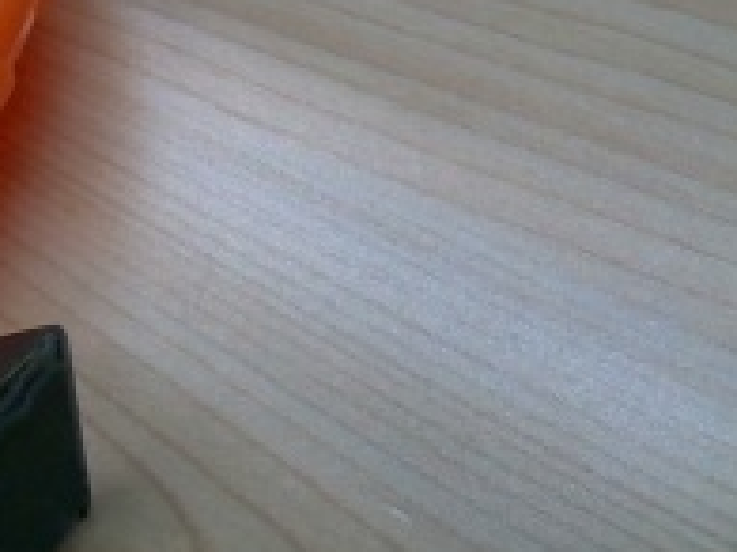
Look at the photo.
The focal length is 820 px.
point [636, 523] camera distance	10 centimeters
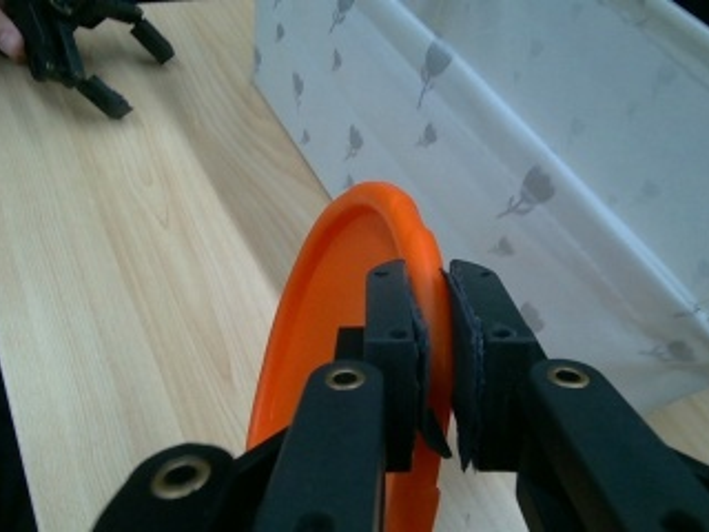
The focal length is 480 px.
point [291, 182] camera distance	45 centimeters
